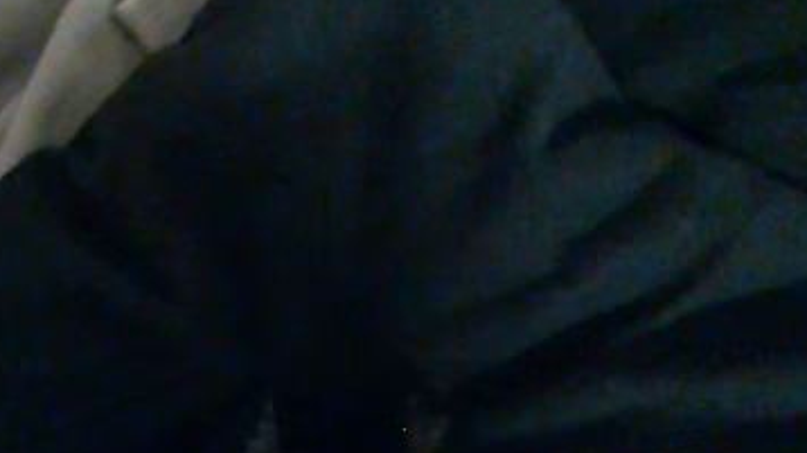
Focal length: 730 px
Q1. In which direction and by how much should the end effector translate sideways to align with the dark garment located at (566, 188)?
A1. Best guess: 1.4 inches to the right.

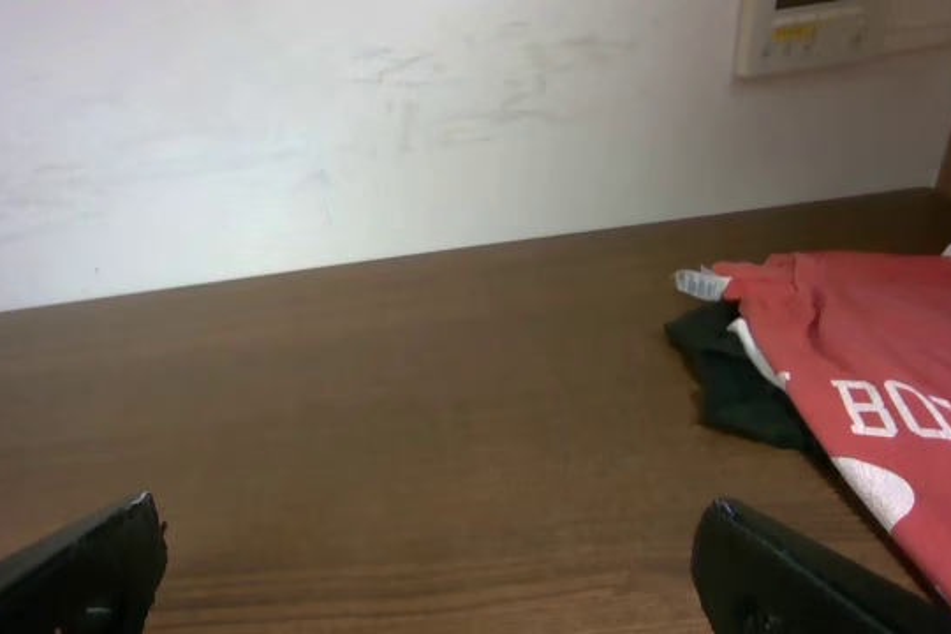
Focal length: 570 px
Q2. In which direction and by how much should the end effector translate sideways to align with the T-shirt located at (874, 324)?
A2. Best guess: 11.5 inches to the right.

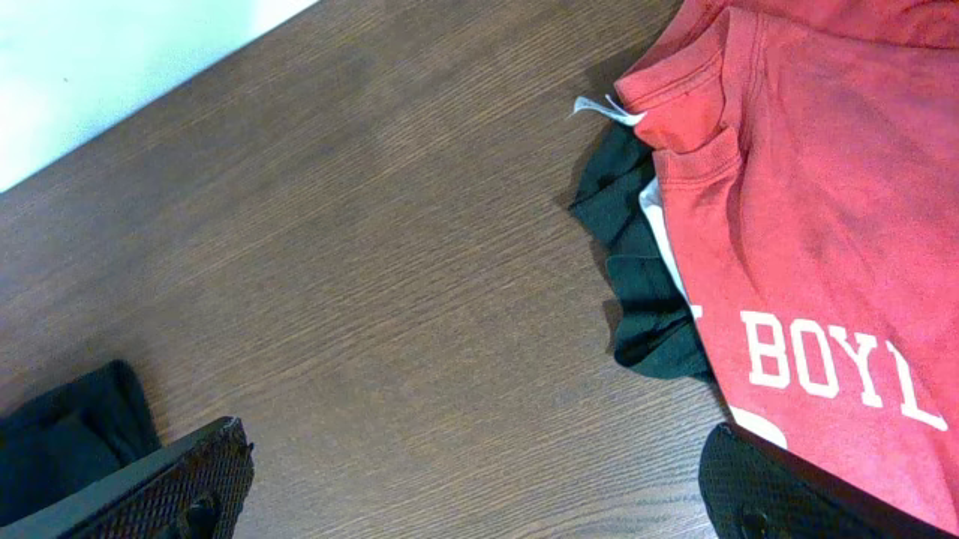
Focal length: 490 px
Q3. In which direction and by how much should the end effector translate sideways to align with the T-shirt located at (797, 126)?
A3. Best guess: 7.0 inches to the right.

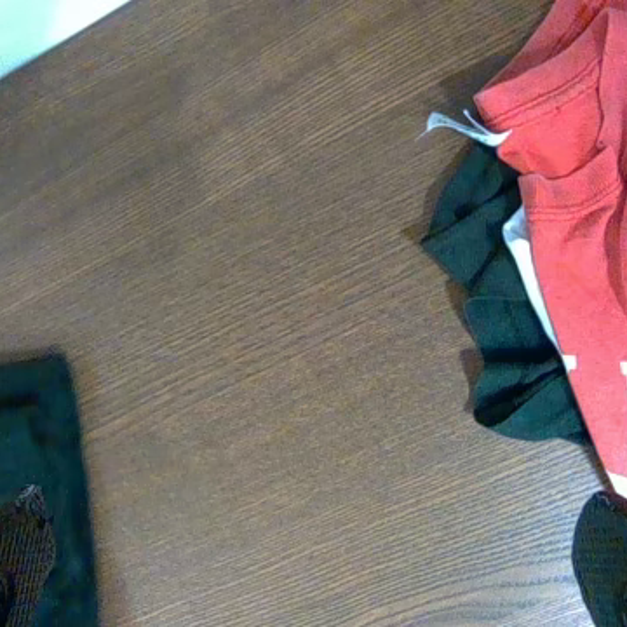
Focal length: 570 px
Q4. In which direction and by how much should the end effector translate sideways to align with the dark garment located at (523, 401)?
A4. Best guess: 4.2 inches to the right.

